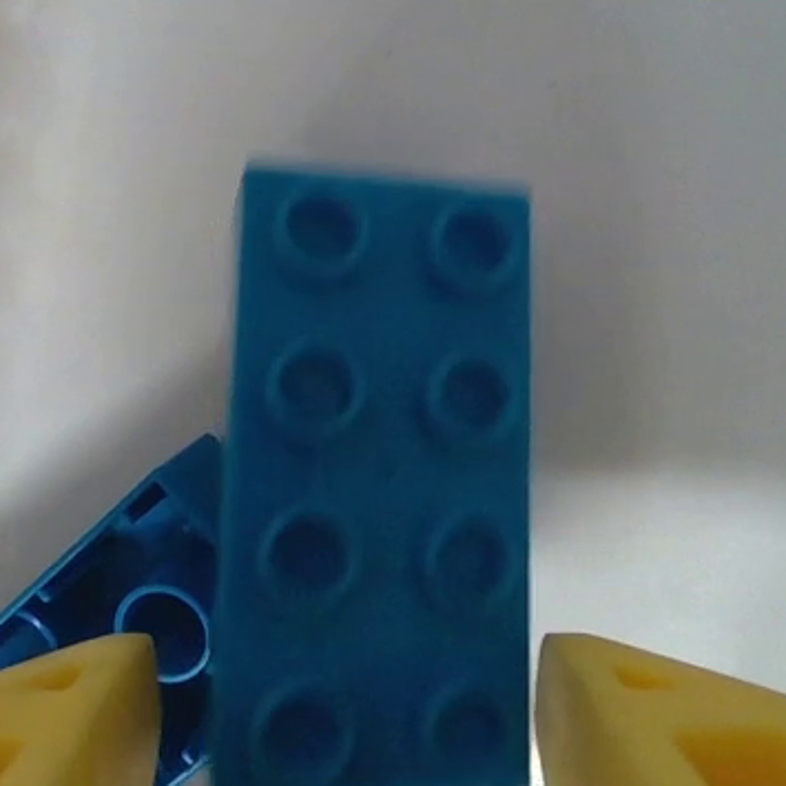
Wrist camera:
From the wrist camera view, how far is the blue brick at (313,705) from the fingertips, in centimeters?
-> 0.6 centimeters
